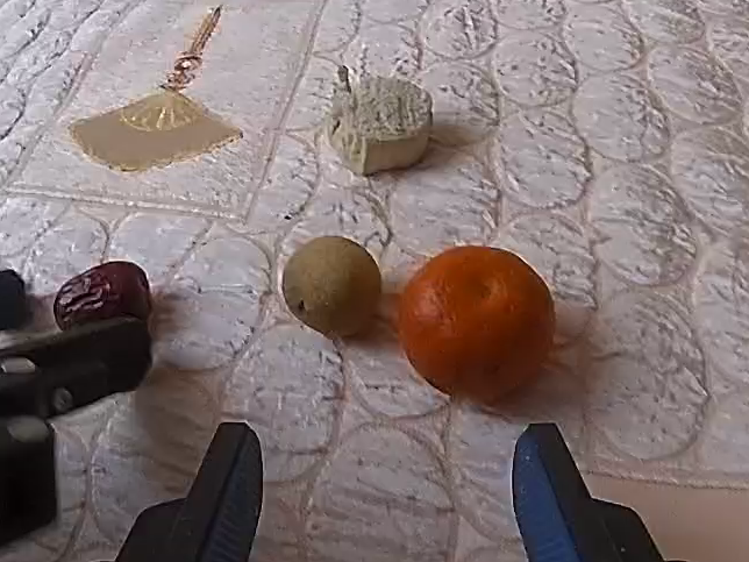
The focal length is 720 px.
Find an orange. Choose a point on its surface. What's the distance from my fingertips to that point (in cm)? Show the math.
Where the fingertips would meet: at (379, 460), depth ≈ 12.9 cm
Orange: at (476, 317), depth ≈ 14.6 cm
Forward = object depth - fingertip depth = 14.6 - 12.9 = 1.7 cm
Right of the fingertips ≈ 2.0 cm
Down from the fingertips ≈ -2.5 cm
Total distance = sqrt(forward^2 + right^2 + down^2) = sqrt(1.7^2 + 2.0^2 + (-2.5)^2) = 3.6 cm
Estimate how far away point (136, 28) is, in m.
0.304
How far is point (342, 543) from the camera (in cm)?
14.4
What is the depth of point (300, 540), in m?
0.145
